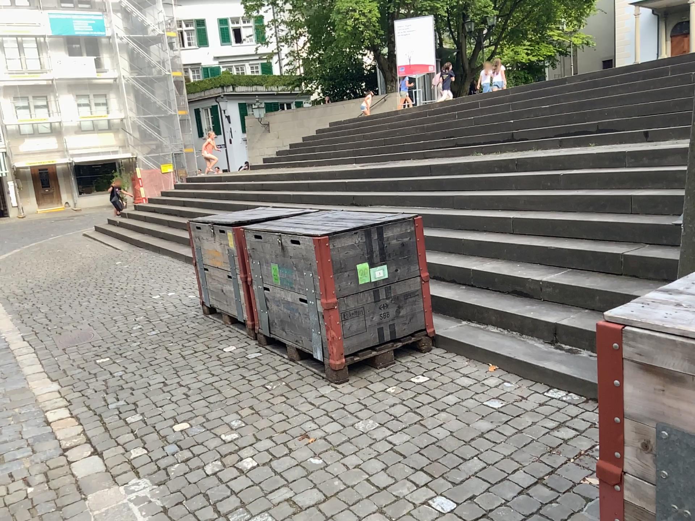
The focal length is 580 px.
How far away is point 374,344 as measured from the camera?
3.71m

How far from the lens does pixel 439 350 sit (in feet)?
12.7

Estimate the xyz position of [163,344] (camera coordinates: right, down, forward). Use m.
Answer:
(-1.45, 0.68, 4.70)

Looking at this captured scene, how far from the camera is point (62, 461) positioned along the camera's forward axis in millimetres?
2967

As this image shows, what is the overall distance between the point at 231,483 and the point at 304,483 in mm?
341

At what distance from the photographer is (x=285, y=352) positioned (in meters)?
4.21

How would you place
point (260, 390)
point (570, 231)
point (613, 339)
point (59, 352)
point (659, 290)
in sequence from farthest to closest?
point (59, 352)
point (570, 231)
point (260, 390)
point (659, 290)
point (613, 339)

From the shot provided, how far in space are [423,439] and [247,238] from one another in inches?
83.7

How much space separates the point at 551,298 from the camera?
3.80 metres

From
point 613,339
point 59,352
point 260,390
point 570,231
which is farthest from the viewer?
point 59,352

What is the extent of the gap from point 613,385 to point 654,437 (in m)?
0.14

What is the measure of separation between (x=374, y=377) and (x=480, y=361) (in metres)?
0.67

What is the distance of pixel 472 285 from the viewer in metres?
4.52

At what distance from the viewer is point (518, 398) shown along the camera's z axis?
3.06 m

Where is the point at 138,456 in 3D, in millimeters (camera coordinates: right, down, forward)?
(-1028, 989, 2928)

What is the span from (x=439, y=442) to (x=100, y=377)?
258cm

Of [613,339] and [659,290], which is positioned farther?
[659,290]

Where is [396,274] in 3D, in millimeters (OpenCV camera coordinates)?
(353, 86, 3721)

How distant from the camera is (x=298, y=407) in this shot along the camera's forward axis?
3.28 m

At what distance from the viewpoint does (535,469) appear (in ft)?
7.93

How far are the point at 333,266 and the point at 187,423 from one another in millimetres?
1224

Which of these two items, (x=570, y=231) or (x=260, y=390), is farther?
(x=570, y=231)
